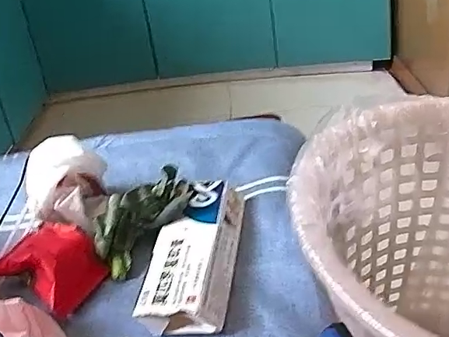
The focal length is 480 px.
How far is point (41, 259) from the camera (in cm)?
31.2
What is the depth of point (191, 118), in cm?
146.8
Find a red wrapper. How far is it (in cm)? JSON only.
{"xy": [57, 269], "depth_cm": 30.9}
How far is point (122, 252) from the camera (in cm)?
33.2
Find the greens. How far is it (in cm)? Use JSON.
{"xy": [135, 215], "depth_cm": 33.8}
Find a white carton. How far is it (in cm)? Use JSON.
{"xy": [194, 269], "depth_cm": 28.7}
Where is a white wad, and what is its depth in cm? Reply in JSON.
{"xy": [57, 168], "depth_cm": 35.4}
